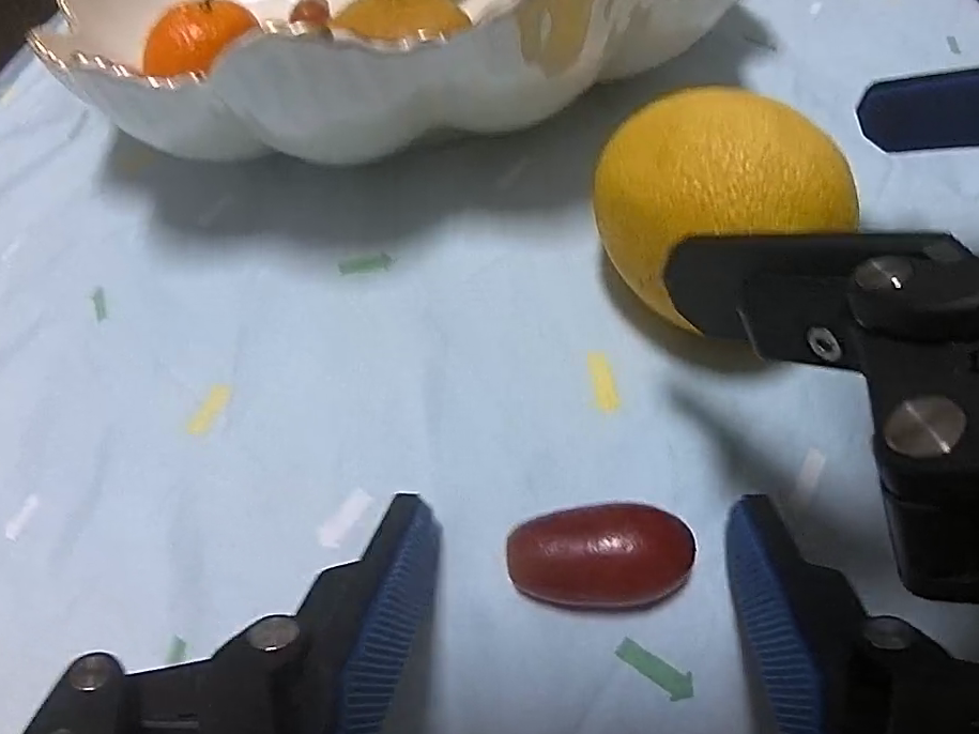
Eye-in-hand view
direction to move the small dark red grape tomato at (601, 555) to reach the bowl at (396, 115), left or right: left
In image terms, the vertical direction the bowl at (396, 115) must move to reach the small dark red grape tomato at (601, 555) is down.
